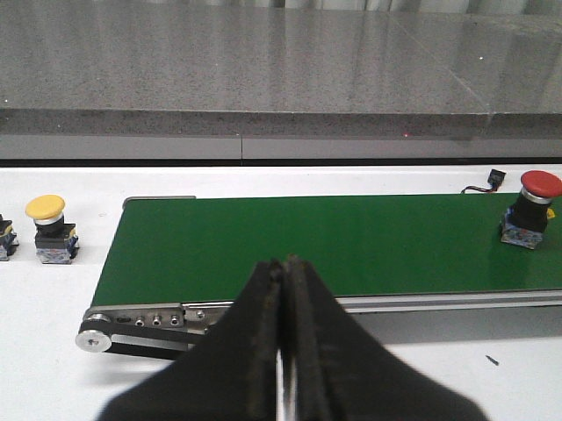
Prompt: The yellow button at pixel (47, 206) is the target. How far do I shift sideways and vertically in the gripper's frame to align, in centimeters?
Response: It's 24.2 centimeters to the left and 10.3 centimeters down in the gripper's frame.

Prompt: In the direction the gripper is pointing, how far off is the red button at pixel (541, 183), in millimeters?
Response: The red button at pixel (541, 183): 301 millimeters.

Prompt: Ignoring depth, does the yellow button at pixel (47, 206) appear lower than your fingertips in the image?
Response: No.

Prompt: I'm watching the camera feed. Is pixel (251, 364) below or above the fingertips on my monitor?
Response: In the photo, pixel (251, 364) is below the fingertips.

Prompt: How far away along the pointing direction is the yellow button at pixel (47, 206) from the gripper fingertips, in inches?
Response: About 13.1 inches.

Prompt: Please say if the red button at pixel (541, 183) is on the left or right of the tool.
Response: Right!

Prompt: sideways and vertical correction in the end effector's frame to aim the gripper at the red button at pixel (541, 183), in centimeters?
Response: In the end effector's frame, pointing the fingers straight at the red button at pixel (541, 183) calls for a shift of 25.7 centimeters to the right and 6.9 centimeters down.

